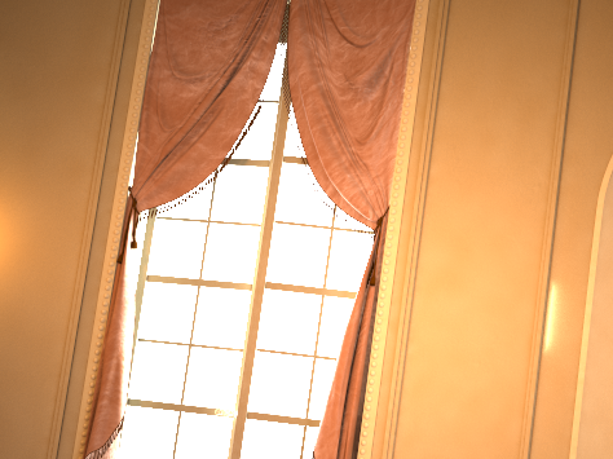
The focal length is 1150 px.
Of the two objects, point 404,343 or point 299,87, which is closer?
point 404,343

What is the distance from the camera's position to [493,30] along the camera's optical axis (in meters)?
5.16

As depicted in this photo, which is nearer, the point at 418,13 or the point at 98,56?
the point at 418,13

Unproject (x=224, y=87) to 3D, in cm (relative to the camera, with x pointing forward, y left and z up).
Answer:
(564, 39, 68)

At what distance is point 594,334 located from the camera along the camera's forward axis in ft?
14.7

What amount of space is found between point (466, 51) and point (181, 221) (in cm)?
166

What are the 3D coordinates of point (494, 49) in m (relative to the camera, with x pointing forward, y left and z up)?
(5.13, -0.84, 0.80)

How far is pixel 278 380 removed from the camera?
538cm

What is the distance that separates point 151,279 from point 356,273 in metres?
1.06

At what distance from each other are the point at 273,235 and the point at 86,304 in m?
0.95

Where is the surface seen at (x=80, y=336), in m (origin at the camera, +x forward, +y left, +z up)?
(5.50, 1.06, -0.51)

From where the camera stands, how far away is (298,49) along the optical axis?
560cm

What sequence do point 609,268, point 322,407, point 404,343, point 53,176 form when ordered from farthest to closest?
point 53,176 → point 322,407 → point 404,343 → point 609,268

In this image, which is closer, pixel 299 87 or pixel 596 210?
pixel 596 210

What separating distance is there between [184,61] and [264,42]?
15.9 inches

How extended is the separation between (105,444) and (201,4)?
217 centimetres

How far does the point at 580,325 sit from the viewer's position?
451 centimetres

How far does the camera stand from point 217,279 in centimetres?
568

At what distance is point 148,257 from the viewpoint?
5800 mm

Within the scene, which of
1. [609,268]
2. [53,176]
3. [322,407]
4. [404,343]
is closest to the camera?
[609,268]

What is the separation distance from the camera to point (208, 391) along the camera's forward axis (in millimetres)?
5562

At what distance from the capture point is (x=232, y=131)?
5615 millimetres

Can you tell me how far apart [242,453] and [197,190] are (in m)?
1.27
